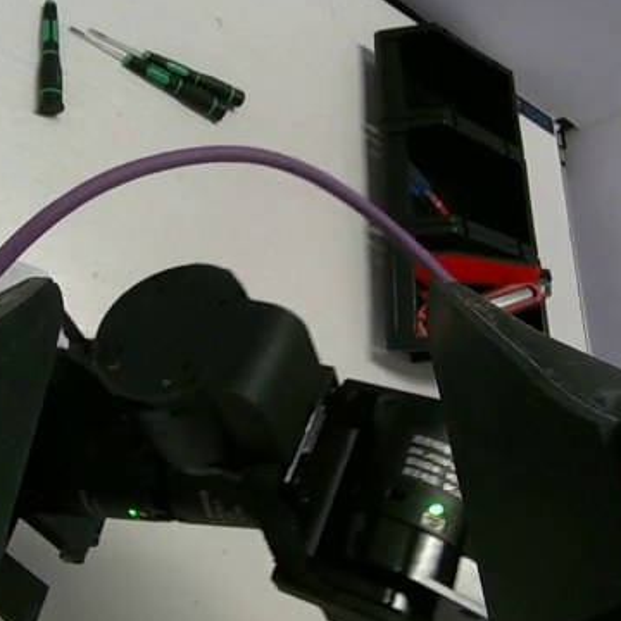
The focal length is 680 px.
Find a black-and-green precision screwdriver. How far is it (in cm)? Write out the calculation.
Position in the image: (199, 100)
Opposite edges: (69, 28), (224, 115)
Size in pixels = √((224 - 69)² + (115 - 28)²) = 178 px
True size ≈ 14.7 cm
Distance = focal length × true size / size in pixels = 680 × 14.7 / 178 = 56.2 cm
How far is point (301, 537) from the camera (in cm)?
23.7
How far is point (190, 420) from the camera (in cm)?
21.8
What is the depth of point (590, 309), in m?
0.960
